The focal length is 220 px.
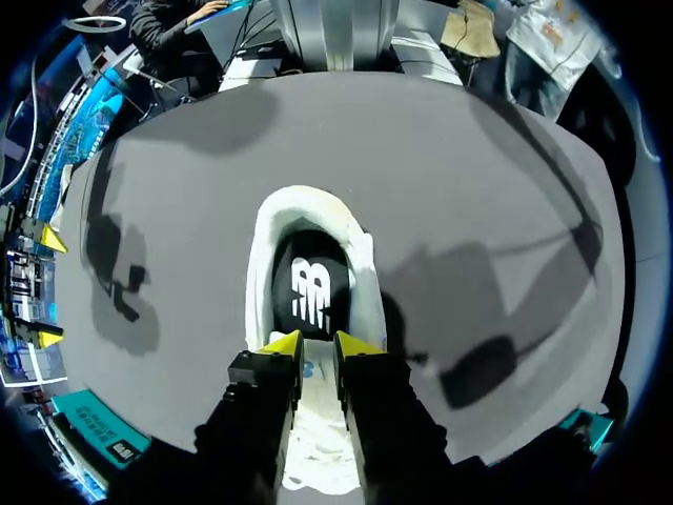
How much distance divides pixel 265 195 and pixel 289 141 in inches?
2.85

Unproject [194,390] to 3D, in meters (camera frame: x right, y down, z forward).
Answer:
(-0.167, 0.172, 0.198)

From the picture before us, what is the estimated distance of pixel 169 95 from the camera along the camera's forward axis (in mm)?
1191

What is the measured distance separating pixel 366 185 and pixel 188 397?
13.20 inches

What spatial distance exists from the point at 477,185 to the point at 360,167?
0.471ft

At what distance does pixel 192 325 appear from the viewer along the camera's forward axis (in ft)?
0.69

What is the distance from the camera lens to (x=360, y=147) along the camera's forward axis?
228 millimetres

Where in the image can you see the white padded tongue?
[310, 421]

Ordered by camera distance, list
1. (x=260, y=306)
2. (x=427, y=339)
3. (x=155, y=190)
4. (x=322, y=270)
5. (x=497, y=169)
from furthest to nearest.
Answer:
1. (x=155, y=190)
2. (x=497, y=169)
3. (x=427, y=339)
4. (x=322, y=270)
5. (x=260, y=306)

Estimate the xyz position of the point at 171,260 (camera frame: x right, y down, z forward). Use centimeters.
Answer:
(-19.4, 1.0, 22.5)

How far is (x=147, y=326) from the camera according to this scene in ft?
0.70

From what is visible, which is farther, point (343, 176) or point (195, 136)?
point (195, 136)

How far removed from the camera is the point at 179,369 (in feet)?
0.67

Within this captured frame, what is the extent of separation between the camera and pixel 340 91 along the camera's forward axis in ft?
0.80

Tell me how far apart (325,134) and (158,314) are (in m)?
0.31

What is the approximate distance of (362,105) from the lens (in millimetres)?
238

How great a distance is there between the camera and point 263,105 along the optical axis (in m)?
0.25
